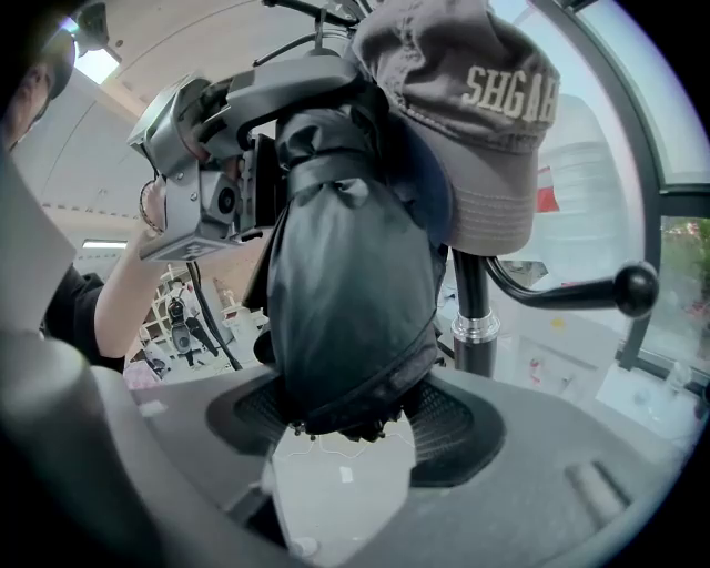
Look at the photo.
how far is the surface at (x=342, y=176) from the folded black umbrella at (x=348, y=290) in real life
about 6.0cm

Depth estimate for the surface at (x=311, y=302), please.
about 7.4cm

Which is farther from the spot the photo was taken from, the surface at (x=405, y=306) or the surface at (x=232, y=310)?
the surface at (x=232, y=310)

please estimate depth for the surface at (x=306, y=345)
about 7.4cm

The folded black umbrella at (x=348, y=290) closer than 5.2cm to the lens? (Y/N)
N

